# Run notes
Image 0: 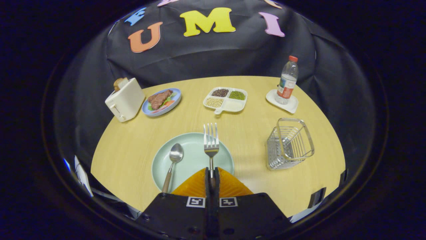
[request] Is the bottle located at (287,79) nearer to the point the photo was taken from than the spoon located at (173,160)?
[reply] no
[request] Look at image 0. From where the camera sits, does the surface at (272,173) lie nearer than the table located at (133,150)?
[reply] yes
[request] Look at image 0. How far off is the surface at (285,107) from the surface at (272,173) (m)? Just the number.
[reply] 0.292
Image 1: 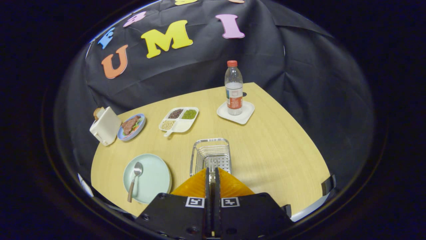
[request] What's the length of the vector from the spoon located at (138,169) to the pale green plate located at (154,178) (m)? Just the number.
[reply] 0.083
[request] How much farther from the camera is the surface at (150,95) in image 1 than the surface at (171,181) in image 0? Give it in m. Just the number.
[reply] 0.511
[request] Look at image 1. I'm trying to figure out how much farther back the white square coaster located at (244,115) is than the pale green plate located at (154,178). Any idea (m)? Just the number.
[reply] 0.158
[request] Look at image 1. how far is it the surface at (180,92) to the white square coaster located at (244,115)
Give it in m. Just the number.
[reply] 0.586
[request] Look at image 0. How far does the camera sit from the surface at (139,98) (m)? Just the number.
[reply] 0.432
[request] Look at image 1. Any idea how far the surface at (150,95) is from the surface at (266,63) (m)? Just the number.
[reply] 0.955
